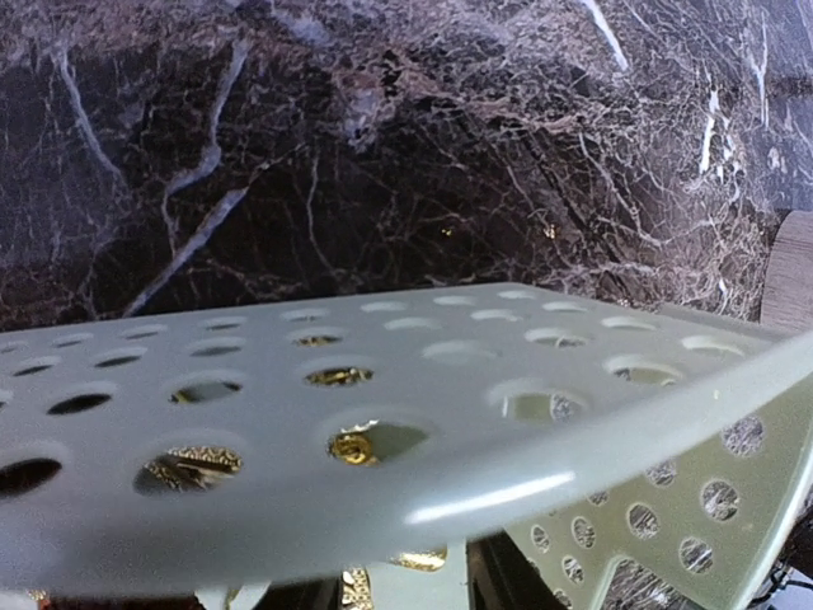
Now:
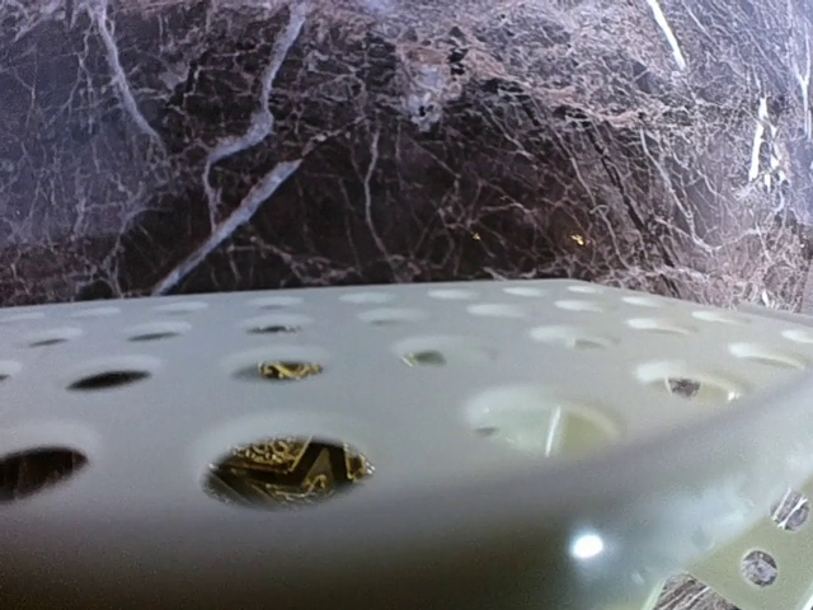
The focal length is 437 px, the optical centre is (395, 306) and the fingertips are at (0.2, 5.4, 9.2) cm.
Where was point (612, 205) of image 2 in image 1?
[551, 208]
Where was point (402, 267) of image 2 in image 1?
[345, 279]
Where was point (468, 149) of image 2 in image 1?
[403, 166]
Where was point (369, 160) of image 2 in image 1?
[310, 183]
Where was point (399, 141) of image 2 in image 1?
[337, 164]
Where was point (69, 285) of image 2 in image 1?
[50, 309]
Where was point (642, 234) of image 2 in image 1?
[583, 233]
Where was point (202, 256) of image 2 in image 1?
[165, 278]
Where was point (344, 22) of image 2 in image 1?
[283, 55]
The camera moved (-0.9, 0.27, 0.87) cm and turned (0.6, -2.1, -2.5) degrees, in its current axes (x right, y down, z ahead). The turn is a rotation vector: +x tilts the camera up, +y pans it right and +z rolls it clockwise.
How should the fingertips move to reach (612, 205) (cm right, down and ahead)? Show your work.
In image 1: (551, 208)
Lens distortion: too large to triangulate
Depth ≈ 10.4 cm
Right of the camera ≈ 5.8 cm
Down from the camera ≈ -2.7 cm
Offset = (right, down, depth) - fingertips = (5.8, -2.7, 10.4) - (0.2, 5.4, 9.2) = (5.6, -8.1, 1.2) cm
If I closed now, would that point be between the fingertips? no
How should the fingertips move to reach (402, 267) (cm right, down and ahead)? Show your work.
In image 1: (345, 279)
Lens distortion: small
Corrected for the turn = (345, 279) rotated by (-0.6, 2.1, 2.5) degrees = (362, 282)
Shift in x = 362 - 402 = -40 px
Pixels from centre = 362 - 395 = -33 px
Depth = (focal length * move right - pixels from centre * move ahead) / shift = (437 * (-0.9) - (-33) * 0.87) / (-40) = (-393.3 - (-28.71)) / (-40) = -364.59 / (-40) = 9.1 cm
Right of the camera = (x - centre x) * depth / focal length = (402 - 395) * 9.1 / 437 = 0.1 cm
Down from the camera = (y - centre y) * depth / focal length = (267 - 306) * 9.1 / 437 = -0.8 cm
Offset = (right, down, depth) - fingertips = (0.1, -0.8, 9.1) - (0.2, 5.4, 9.2) = (-0.1, -6.2, -0.1) cm
If I closed now, would that point be between the fingertips? no
